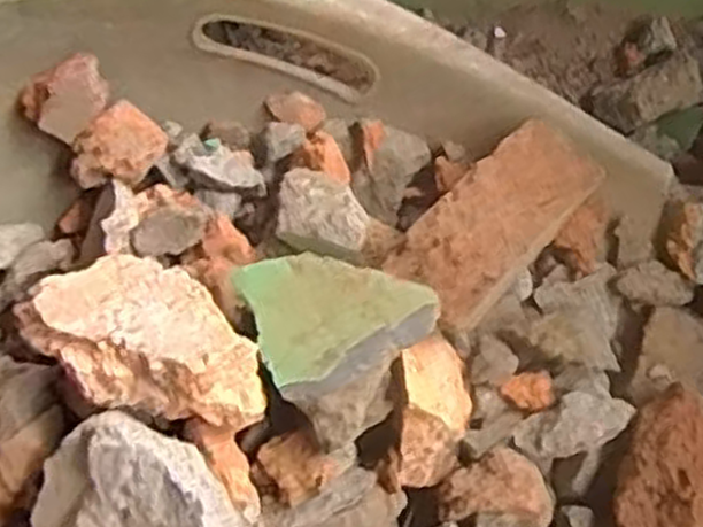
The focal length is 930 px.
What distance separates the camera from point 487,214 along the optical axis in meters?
0.403

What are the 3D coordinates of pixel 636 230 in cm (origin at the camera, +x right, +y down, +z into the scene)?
(14.6, -1.7, 46.0)

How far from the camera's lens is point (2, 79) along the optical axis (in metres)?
0.445

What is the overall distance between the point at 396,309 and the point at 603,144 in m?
0.157

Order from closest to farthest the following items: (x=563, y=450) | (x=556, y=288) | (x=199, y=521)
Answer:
1. (x=199, y=521)
2. (x=563, y=450)
3. (x=556, y=288)

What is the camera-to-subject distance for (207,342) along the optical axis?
1.274 ft

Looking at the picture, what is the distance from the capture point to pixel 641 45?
0.479 m

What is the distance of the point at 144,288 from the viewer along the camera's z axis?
16.18 inches

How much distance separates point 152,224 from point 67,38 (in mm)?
92

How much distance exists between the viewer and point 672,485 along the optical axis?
0.401 m

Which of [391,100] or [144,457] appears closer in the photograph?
[144,457]

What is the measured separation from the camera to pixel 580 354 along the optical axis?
0.426m

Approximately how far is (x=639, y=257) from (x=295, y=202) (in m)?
0.175

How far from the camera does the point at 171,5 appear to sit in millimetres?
433

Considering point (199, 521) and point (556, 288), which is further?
point (556, 288)

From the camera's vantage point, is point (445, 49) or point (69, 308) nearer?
point (69, 308)

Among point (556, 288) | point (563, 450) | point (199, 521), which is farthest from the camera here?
point (556, 288)

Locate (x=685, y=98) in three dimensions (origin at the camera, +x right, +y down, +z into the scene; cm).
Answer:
(17.8, -8.8, 47.1)

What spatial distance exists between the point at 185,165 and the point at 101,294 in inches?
3.95

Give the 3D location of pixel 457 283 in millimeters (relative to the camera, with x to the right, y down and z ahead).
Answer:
(46, 8, 392)

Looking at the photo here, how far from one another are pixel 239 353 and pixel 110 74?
0.530 ft

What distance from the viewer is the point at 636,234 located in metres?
0.460

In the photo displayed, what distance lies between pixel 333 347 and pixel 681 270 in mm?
181
